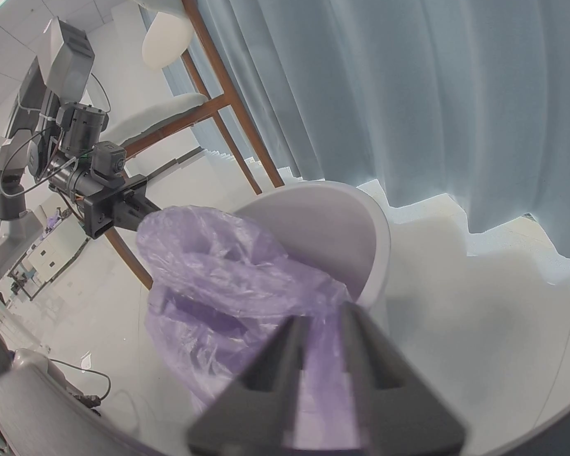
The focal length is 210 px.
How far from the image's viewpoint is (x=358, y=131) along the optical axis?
48.4 centimetres

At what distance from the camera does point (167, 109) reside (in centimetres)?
37.5

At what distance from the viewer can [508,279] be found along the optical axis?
0.742 ft

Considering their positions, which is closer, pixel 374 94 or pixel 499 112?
pixel 499 112

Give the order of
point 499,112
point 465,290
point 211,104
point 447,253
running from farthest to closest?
point 211,104, point 447,253, point 465,290, point 499,112

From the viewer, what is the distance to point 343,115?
18.12 inches

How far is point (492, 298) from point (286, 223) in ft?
1.105

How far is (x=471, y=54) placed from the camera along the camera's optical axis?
0.144m

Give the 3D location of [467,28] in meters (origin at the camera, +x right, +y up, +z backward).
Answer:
(0.203, 0.231, -0.124)

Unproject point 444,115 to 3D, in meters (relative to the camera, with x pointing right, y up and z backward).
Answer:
(0.293, 0.205, -0.293)

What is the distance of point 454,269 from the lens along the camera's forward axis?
0.300 meters

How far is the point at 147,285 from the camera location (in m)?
0.480

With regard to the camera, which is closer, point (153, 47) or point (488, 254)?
point (488, 254)

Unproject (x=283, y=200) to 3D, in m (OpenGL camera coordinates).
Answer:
(-0.002, 0.035, -0.275)

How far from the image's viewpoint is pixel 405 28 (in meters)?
0.221

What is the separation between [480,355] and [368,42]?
0.508 meters

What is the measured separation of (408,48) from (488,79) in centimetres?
16.4

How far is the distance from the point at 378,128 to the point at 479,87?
0.219 m

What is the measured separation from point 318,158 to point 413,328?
44.6 cm

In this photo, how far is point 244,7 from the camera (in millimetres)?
422

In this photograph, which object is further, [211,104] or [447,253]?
[211,104]

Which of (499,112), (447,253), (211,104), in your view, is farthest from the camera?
(211,104)

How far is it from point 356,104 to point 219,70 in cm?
32.9
